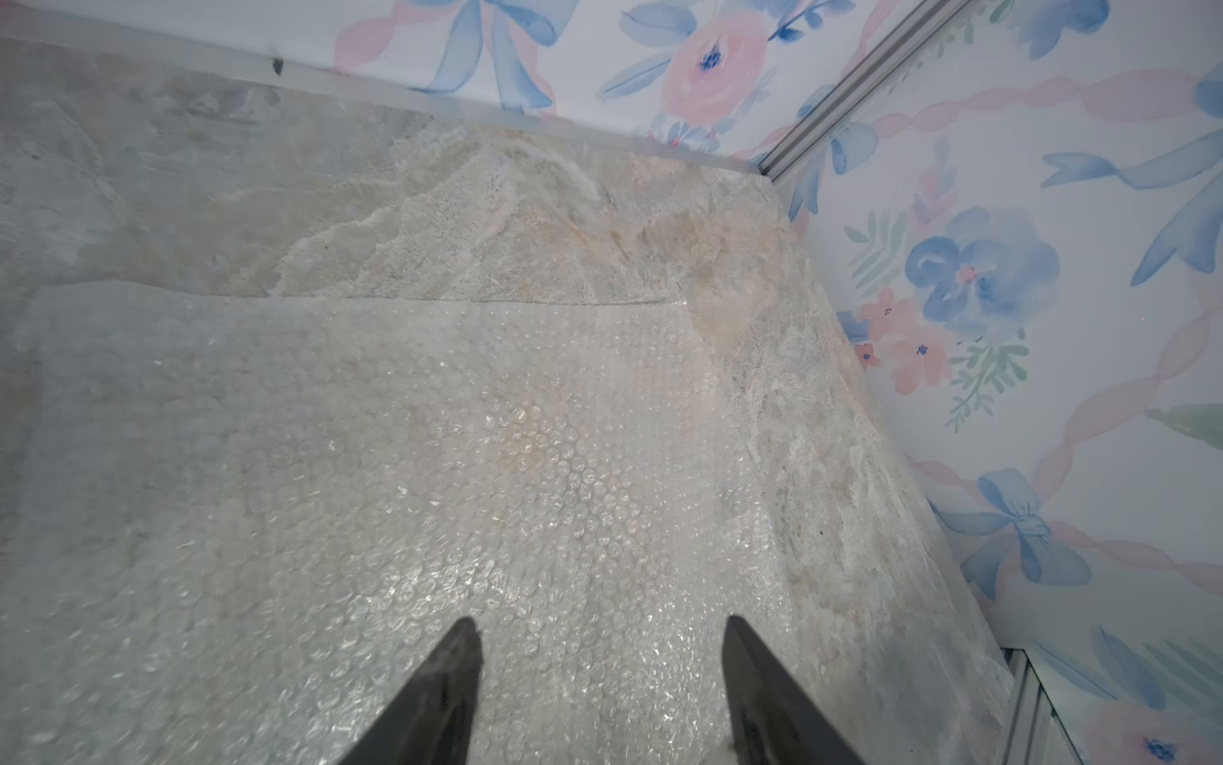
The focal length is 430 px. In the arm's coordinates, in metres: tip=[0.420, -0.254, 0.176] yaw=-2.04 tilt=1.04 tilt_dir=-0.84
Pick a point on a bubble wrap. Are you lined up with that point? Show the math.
Bubble wrap: at (307, 476)
Spot straight below the gripper: (439, 625)
Offset right in the picture ≈ -0.072 m
Offset up in the picture ≈ 0.061 m
Picture right, in the arm's axes = (cos(yaw), sin(yaw)) = (cos(-2.04), sin(-2.04)) = (-0.452, -0.892)
Picture up, in the arm's axes = (-sin(yaw), cos(yaw)) = (0.892, -0.452)
Move = offset right · picture right + offset up · picture up = -0.072 · (-0.452, -0.892) + 0.061 · (0.892, -0.452) = (0.087, 0.037) m
Target = tip + move = (0.420, -0.254) + (0.087, 0.037) = (0.507, -0.217) m
Distance to move = √(0.087² + 0.037²) = 0.095 m
Lined up (within 0.02 m)? 0.095 ≥ 0.02, so no
